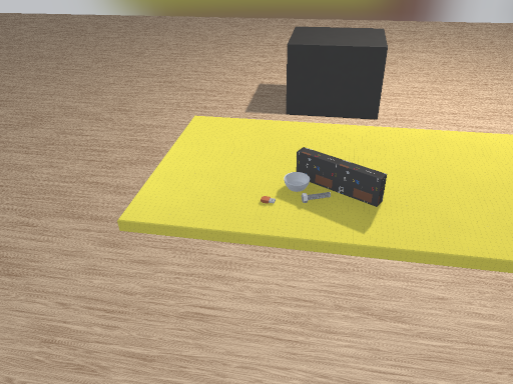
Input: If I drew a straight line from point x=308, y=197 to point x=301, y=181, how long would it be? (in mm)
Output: 77 mm
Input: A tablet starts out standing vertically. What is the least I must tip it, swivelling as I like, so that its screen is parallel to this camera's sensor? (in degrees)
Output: 34 deg
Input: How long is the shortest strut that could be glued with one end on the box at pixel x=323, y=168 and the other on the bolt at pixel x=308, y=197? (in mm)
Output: 25 mm
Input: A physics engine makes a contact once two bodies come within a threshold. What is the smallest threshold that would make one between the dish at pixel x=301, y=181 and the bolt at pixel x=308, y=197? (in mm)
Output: 21 mm
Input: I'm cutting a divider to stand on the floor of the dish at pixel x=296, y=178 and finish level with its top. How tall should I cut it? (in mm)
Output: 19 mm
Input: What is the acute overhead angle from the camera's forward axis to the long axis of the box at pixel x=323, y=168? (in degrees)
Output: 51 deg
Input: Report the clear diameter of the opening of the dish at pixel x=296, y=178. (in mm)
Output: 54 mm
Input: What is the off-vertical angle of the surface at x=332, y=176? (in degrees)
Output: 0 deg
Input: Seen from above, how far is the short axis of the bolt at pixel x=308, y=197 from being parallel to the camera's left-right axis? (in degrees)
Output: 79 deg
